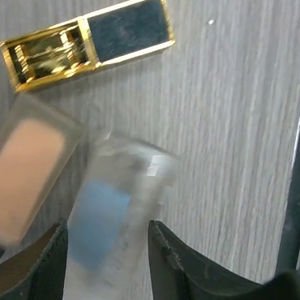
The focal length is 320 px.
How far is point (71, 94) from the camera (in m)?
0.16
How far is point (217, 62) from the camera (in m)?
0.17
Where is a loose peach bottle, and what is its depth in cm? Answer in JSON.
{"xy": [21, 176], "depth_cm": 14.3}
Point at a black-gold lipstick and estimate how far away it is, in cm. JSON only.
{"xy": [86, 41], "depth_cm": 13.7}
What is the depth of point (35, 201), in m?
0.15
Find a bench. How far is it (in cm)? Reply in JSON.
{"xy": [231, 153], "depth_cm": 17.8}
